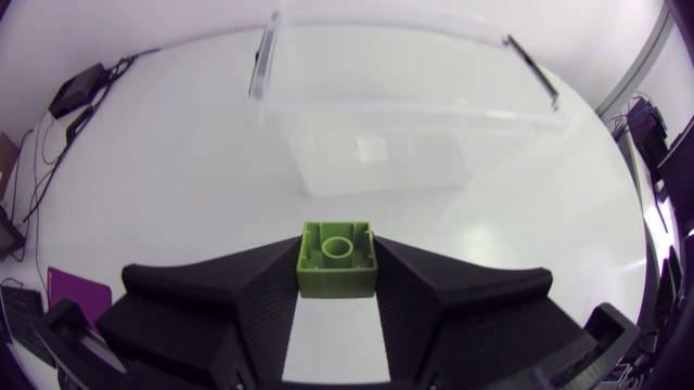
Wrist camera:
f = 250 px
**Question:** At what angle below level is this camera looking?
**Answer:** approximately 66°

